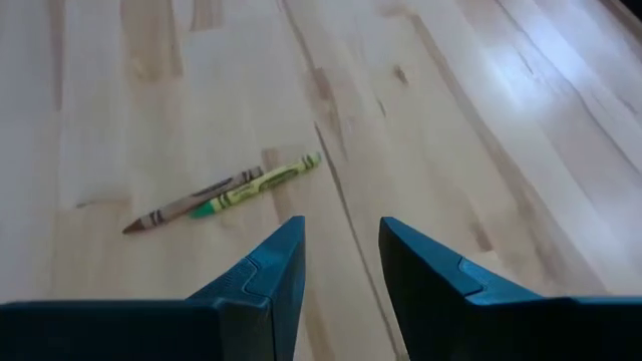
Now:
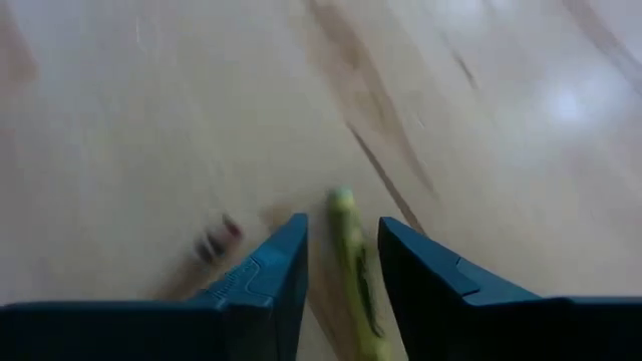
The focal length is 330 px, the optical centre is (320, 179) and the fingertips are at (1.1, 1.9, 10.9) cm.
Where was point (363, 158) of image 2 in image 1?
[318, 141]
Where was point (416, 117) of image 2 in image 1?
[349, 127]
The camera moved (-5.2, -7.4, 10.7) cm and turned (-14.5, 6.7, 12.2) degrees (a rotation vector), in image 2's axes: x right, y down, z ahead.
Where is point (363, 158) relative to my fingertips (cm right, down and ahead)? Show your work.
In image 1: (318, 141)
Lens distortion: small
Without the rotation = (318, 141) rotated by (14.5, -6.7, -12.2) degrees = (260, 57)
Parallax in x = 260 - 363 = -103 px
Pixels from centre = 260 - 320 = -60 px
Depth = (focal length × move right - pixels from centre × move ahead) / parallax = (330 × (-5.2) - (-60) × 10.7) / (-103) = (-1716 - (-642)) / (-103) = -1074 / (-103) = 10.4 cm
Right of the camera = (x - centre x) × depth / focal length = (363 - 320) × 10.4 / 330 = 1.4 cm
Down from the camera = (y - centre y) × depth / focal length = (158 - 179) × 10.4 / 330 = -0.7 cm
From the fingertips = (right, down, depth) - fingertips = (1.4, -0.7, 10.4) - (1.1, 1.9, 10.9) = (0.3, -2.6, -0.5) cm
Would closing now pinch that exact spot? no
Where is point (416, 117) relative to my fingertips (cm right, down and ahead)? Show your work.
In image 1: (349, 127)
Lens distortion: small
Without the rotation = (349, 127) rotated by (14.5, -6.7, -12.2) degrees = (289, 35)
Parallax in x = 289 - 416 = -127 px
Pixels from centre = 289 - 320 = -31 px
Depth = (focal length × move right - pixels from centre × move ahead) / parallax = (330 × (-5.2) - (-31) × 10.7) / (-127) = (-1716 - (-331.7)) / (-127) = -1384.3 / (-127) = 10.9 cm
Right of the camera = (x - centre x) × depth / focal length = (416 - 320) × 10.9 / 330 = 3.2 cm
Down from the camera = (y - centre y) × depth / focal length = (117 - 179) × 10.9 / 330 = -2.0 cm
From the fingertips = (right, down, depth) - fingertips = (3.2, -2.0, 10.9) - (1.1, 1.9, 10.9) = (2.1, -3.9, 0.0) cm
Would closing now pinch that exact spot? no
